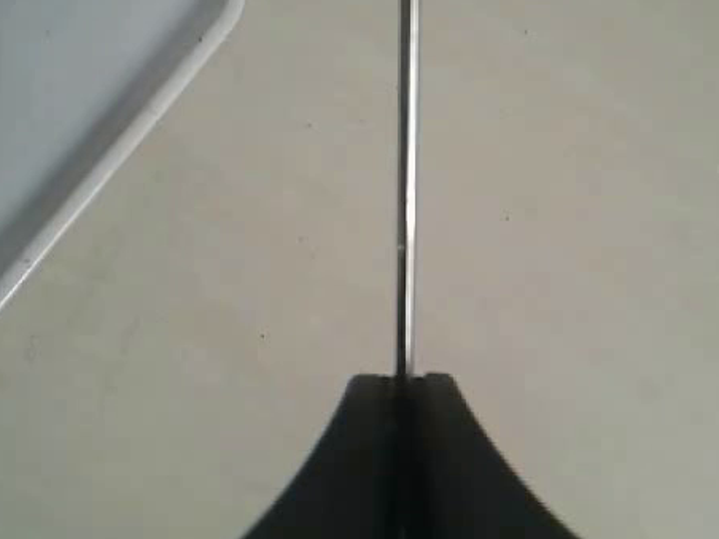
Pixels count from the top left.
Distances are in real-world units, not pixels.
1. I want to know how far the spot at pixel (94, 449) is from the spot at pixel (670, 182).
251mm
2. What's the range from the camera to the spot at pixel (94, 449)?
280mm
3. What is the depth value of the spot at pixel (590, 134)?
331mm
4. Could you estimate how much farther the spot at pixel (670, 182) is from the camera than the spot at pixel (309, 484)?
245mm
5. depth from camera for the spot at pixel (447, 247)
312mm
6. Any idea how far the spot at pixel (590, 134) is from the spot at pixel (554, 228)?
46mm
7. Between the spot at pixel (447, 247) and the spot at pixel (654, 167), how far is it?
101mm
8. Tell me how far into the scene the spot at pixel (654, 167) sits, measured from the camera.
332mm
